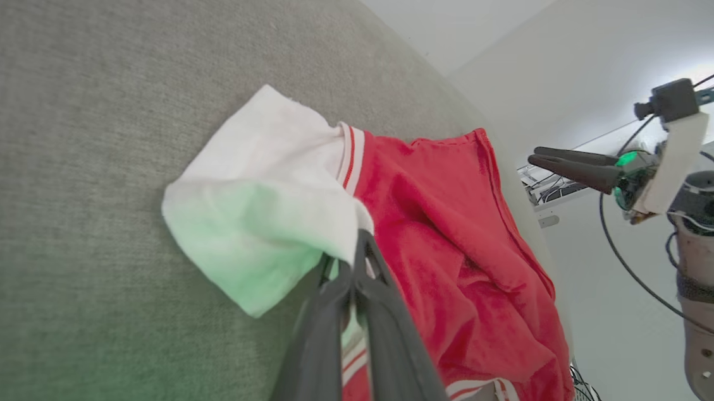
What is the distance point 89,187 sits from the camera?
0.098m

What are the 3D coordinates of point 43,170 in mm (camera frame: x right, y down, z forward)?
(-97, -9, 91)

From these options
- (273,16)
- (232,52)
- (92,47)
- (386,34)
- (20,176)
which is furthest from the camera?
(386,34)

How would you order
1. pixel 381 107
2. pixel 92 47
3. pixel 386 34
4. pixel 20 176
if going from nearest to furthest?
pixel 20 176 → pixel 92 47 → pixel 381 107 → pixel 386 34

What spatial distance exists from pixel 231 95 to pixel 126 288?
94 mm

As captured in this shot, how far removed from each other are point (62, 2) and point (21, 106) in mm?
50

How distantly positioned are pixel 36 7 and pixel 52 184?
0.070 metres

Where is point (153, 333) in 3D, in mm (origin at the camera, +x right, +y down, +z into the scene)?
(-66, 43, 100)

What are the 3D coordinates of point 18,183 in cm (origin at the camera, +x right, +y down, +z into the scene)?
(-10.0, -0.5, 8.6)

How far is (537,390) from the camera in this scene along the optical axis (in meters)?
0.233

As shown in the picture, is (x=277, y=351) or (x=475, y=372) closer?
(x=277, y=351)

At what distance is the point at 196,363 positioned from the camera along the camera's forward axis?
10.7cm

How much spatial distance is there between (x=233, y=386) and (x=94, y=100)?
115mm

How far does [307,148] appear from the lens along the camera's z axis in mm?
151

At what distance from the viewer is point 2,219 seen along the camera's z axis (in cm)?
8.2

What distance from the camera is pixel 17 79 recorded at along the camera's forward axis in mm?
93

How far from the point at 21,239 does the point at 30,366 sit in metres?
0.035

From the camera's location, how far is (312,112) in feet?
0.531

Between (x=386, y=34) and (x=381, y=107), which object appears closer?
(x=381, y=107)

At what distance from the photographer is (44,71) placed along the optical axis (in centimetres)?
9.9

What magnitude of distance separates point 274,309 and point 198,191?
0.184 ft

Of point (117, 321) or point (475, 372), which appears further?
point (475, 372)

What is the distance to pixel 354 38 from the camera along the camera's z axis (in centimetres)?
25.9
